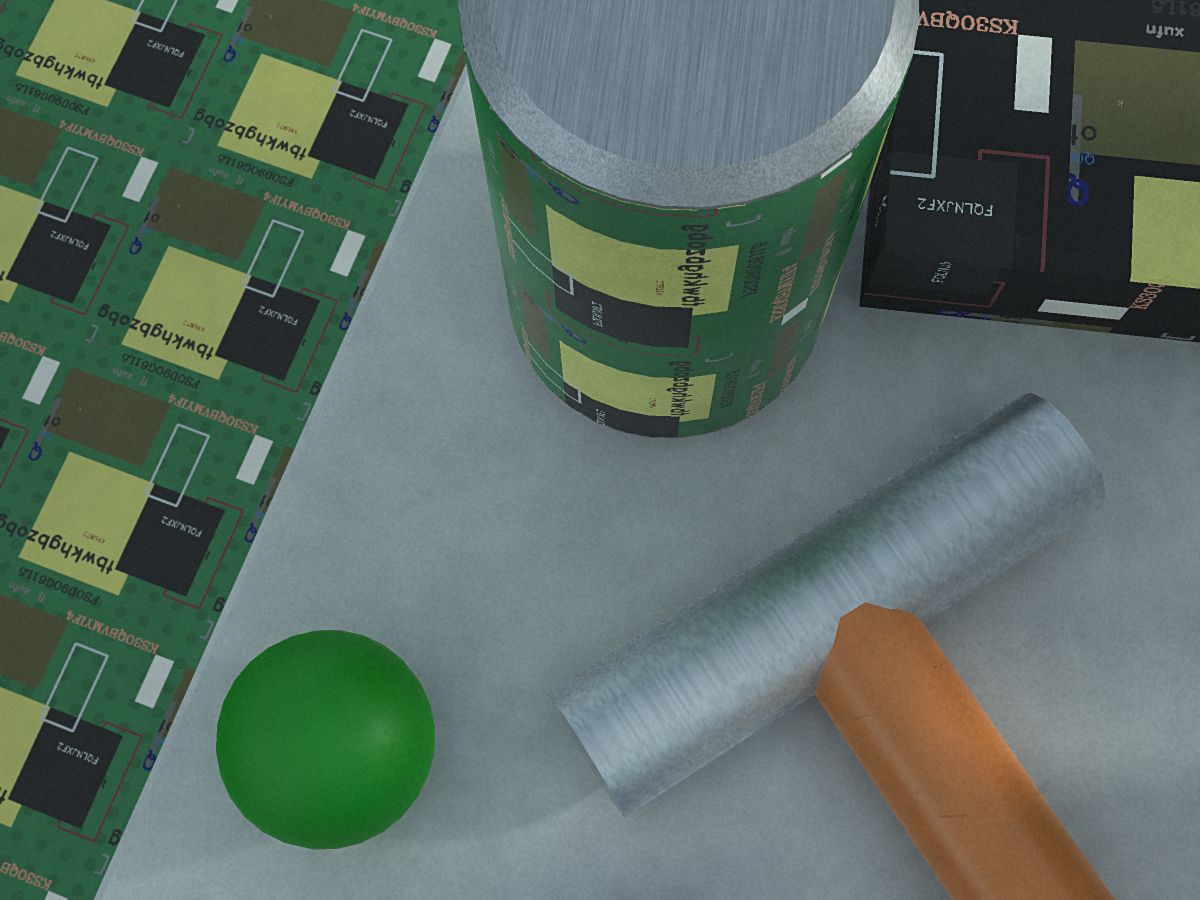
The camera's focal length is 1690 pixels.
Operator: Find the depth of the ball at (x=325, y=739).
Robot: 0.29 m
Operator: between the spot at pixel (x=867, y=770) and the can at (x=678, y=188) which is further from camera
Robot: the spot at pixel (x=867, y=770)
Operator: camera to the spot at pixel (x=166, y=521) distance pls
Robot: 1.27 m
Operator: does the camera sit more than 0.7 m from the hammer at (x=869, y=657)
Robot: no
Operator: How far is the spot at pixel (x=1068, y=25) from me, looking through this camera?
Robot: 0.34 m
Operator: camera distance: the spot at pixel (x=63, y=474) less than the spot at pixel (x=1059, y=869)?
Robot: no
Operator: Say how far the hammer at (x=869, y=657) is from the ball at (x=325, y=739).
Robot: 0.10 m
